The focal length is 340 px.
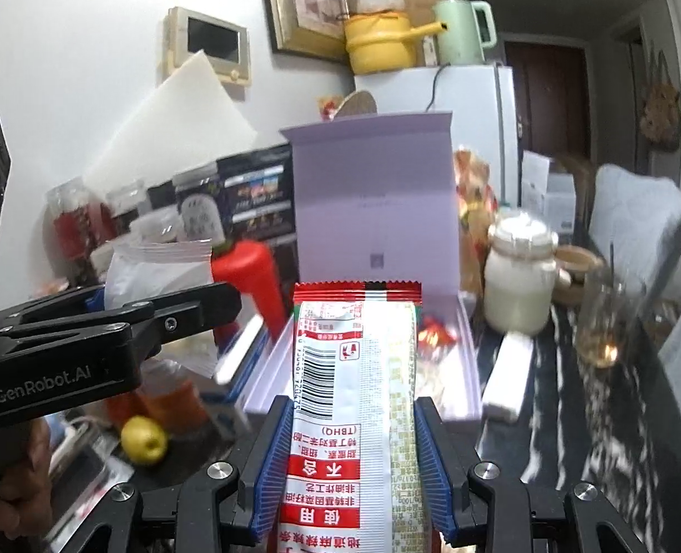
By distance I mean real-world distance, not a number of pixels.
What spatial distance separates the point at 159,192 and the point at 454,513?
0.522 meters

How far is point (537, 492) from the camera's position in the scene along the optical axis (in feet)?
0.201

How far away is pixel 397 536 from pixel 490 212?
0.418m

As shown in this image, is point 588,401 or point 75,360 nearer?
point 75,360

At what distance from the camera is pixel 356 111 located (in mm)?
699

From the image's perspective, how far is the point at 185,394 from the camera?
32.2 centimetres

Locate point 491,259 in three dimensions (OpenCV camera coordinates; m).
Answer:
(0.192, -0.025, 0.407)

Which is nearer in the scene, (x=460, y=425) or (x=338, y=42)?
(x=460, y=425)

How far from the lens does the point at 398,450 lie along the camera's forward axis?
10.2 centimetres

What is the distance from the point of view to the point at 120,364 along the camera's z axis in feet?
0.267

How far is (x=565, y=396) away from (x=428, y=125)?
0.374 m

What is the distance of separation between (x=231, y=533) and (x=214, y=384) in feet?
0.849

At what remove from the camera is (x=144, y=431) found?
29.3cm

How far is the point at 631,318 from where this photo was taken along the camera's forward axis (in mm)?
290

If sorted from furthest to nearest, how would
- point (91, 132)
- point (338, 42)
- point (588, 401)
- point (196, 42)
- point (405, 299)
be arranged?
1. point (338, 42)
2. point (196, 42)
3. point (91, 132)
4. point (588, 401)
5. point (405, 299)

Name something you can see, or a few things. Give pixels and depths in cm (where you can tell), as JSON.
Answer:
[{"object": "white roll", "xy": [510, 374], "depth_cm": 33.3}, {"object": "yellow fruit", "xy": [142, 438], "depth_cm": 28.8}, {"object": "cream pot", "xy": [520, 273], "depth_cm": 37.2}, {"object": "bag", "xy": [149, 268], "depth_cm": 14.1}, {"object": "box", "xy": [371, 190], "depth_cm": 45.2}, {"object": "glass", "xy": [605, 325]}]

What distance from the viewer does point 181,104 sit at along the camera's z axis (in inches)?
19.81

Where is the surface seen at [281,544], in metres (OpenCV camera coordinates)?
(-0.020, 0.084, 0.083)
